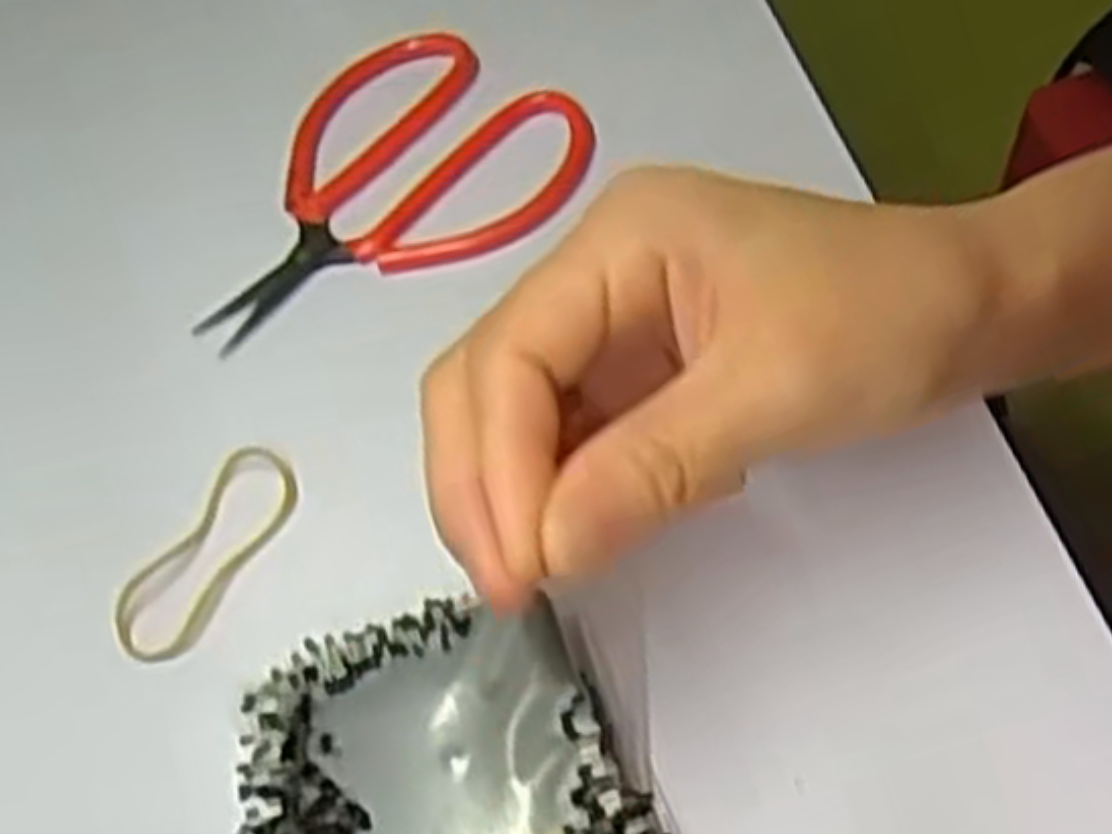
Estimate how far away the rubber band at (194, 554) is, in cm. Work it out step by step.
Opposite edges: (282, 456), (129, 658)
True size ≈ 5.9 cm
Apparent size = √((282 − 129)² + (658 − 456)²) = 253 px
Focal length ≈ 1450 px
Distance from the camera = focal length × true size ÷ apparent size = 1450 × 5.9 ÷ 253 = 33.8 cm
